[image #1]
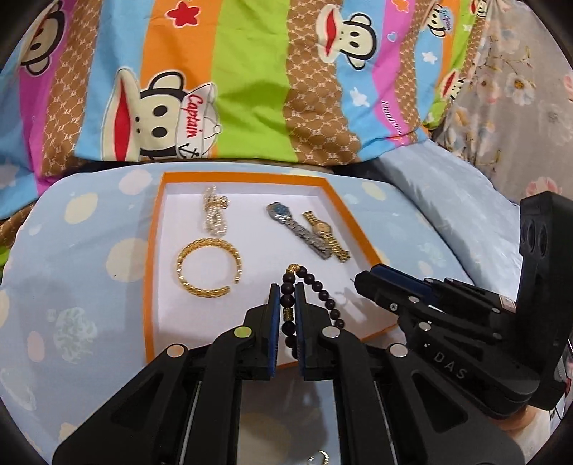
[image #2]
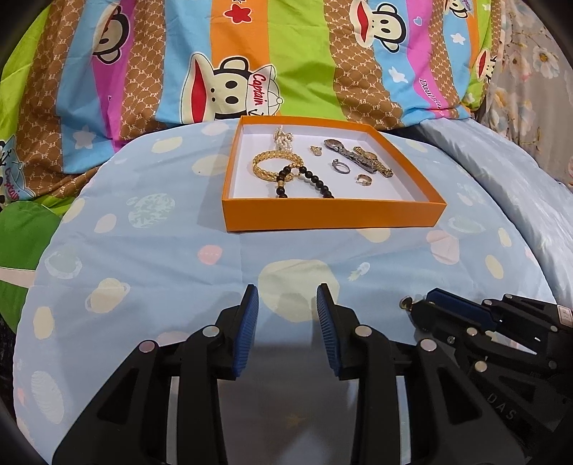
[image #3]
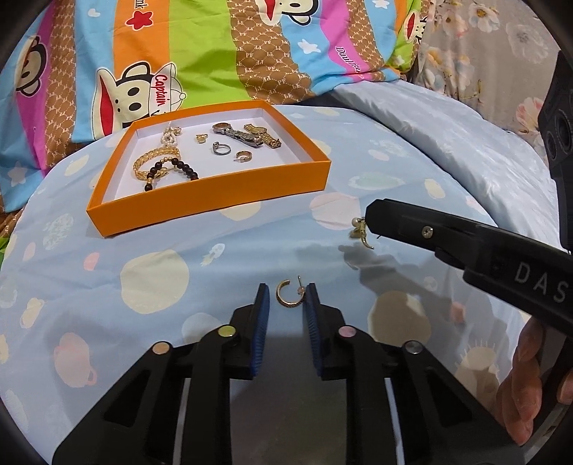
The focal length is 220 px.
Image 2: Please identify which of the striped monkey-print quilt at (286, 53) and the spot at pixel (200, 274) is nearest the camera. The spot at pixel (200, 274).
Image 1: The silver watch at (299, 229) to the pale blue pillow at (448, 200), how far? ~14.5 inches.
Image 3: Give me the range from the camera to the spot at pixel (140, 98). ~12.0 inches.
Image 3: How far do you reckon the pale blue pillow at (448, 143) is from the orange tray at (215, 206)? ~14.5 inches.
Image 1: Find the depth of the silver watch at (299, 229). ~9.5 inches.
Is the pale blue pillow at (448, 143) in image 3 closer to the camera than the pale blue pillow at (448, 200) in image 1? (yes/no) Yes.
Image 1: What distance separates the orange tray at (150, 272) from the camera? ~5.6 inches.
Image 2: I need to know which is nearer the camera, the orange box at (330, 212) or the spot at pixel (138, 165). The orange box at (330, 212).
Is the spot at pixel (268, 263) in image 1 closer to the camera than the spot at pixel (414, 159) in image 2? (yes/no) Yes.
